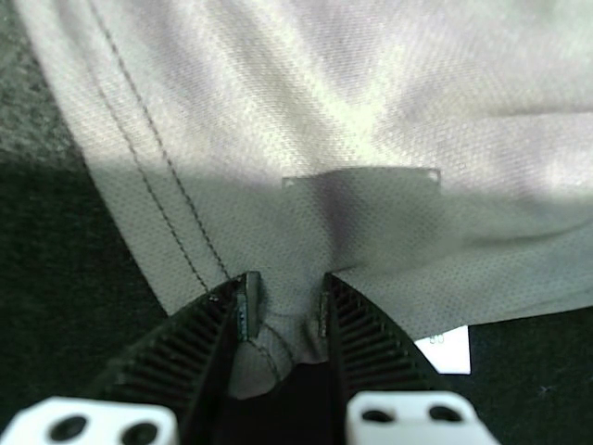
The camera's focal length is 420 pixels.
1. i need the depth for the grey shirt at pixel (325, 111)
4.8 in
2. How far does the white tag at pixel (447, 353) lie from the point of view of this shot?
5.7 in
3. need distance the white tag at pixel (447, 353) to the grey shirt at pixel (325, 111)
3.6 in
4. Please tell me the depth of point (263, 255) as seen from the camera.
5.0 in
5. Give me the direct distance from point (134, 316) to point (263, 255).
2.0 in
6. Work out whether point (182, 56) or point (65, 340) is the more distant one.
point (65, 340)
7. Tell me the distance from the camera to point (502, 167).
4.9 in
